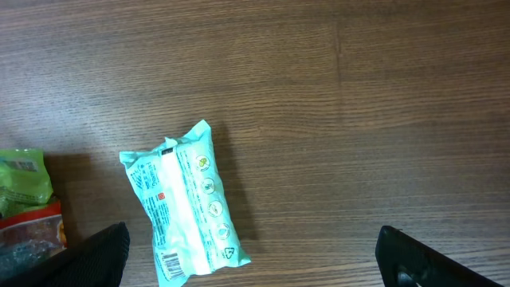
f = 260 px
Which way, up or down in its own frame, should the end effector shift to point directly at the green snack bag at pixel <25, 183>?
Down
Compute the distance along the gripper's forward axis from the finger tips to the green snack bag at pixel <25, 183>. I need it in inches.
About 4.5 inches
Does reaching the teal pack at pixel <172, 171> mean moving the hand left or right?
Left
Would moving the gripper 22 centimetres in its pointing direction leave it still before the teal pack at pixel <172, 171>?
No
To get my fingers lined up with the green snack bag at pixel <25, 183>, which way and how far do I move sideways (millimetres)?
197 millimetres left
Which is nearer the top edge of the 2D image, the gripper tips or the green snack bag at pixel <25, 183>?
The green snack bag at pixel <25, 183>
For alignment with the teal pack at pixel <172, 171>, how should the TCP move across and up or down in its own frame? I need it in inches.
2.6 inches left; 1.4 inches down
